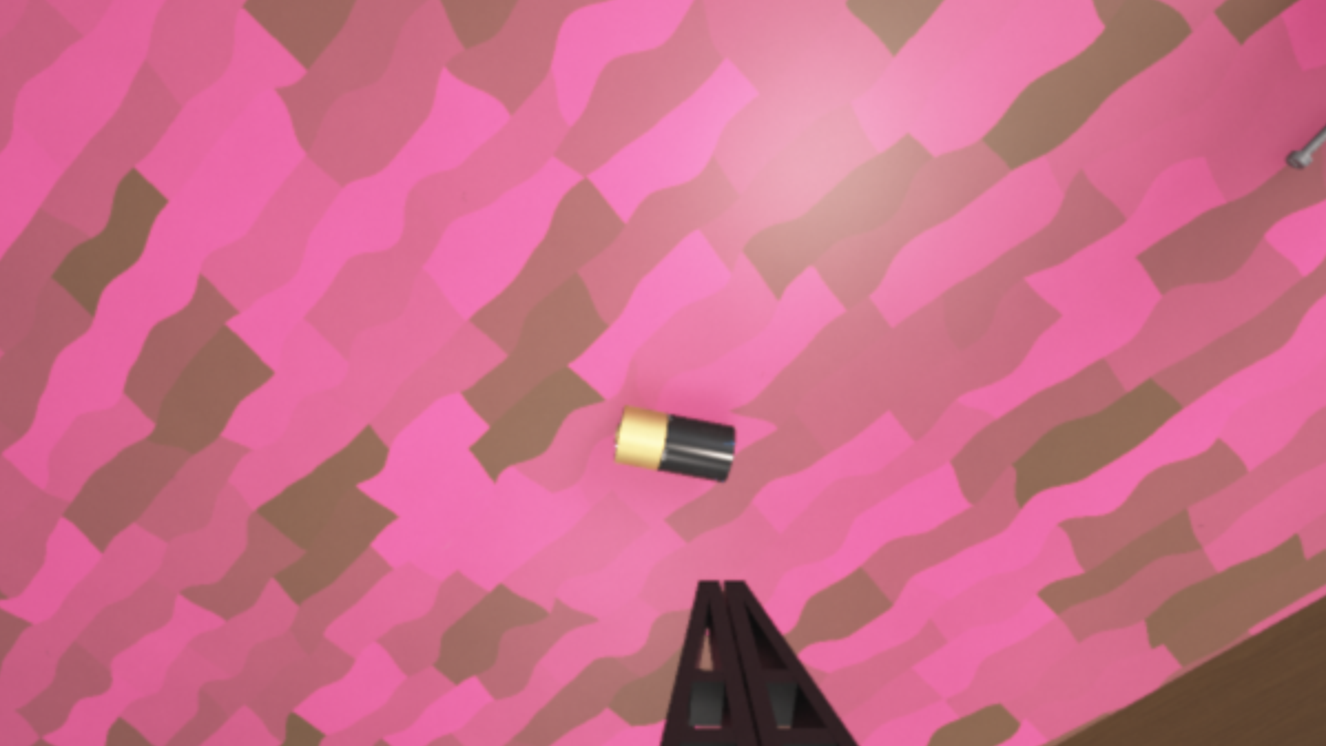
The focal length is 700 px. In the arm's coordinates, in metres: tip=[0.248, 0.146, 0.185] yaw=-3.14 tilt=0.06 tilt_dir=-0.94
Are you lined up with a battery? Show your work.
Battery: at (676, 443)
Where the gripper would land: (684, 353)
Gap right in the image ≈ -0.003 m
Gap up in the image ≈ -0.033 m
Image right, in the arm's axes = (cos(yaw), sin(yaw)) = (cos(-3.14), sin(-3.14)) = (-1.000, -0.002)
Image up, in the arm's axes = (-sin(yaw), cos(yaw)) = (0.002, -1.000)
Move = gap right × image right + gap up × image up = -0.003 × (-1.000, -0.002) + (-0.033) × (0.002, -1.000) = (0.003, 0.033) m
Target = tip + move = (0.248, 0.146) + (0.003, 0.033) = (0.251, 0.179) m
Length of the move = √(0.003² + 0.033²) = 0.033 m
Lined up (within 0.02 m)? 0.033 ≥ 0.02, so no
